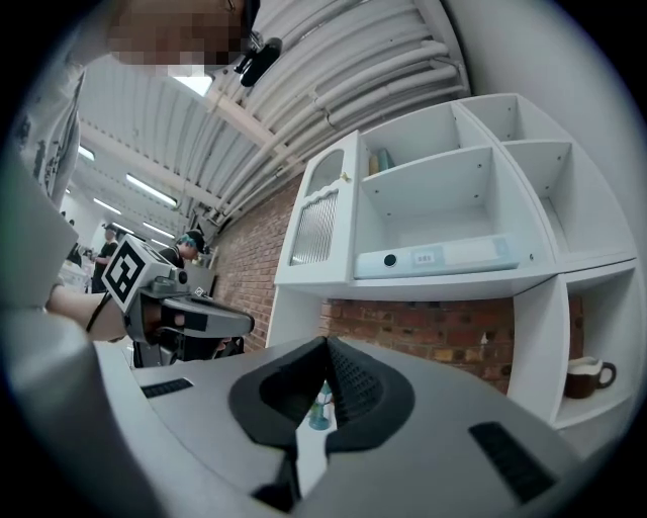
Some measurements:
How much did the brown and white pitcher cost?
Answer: Can't tell from the photo.
how far is it point (221, 137) to the shelves at (444, 191)
Use centimeters.
Answer: 254.7
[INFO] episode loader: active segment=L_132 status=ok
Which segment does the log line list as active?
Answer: L_132
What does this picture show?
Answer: A wide-angle view from a gripper in front of a white shelving unit, with people in a large room behind it.
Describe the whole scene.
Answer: A gripper with dark, textured jaws fills the lower part of a fisheye view, facing a white shelving unit in front of a brick wall. The unit holds a long pale box and a brown and white pitcher, and has a door with a ribbed glass panel. On the left, a person's arm is by another device with a black and white marker, and other people are farther back under a white ceiling with pipes and strip lights.
